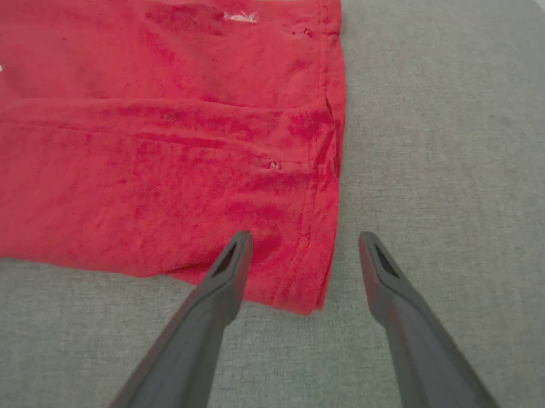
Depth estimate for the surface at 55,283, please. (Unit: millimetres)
The camera is 141 millimetres from the surface at 55,283.

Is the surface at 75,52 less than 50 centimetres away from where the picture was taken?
yes

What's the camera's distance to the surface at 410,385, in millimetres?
60 millimetres.

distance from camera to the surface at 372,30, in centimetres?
I'd say 21 centimetres.

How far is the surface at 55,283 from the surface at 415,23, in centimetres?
Around 29 centimetres, point to point.

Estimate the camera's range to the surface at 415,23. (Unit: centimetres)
Approximately 21 centimetres.

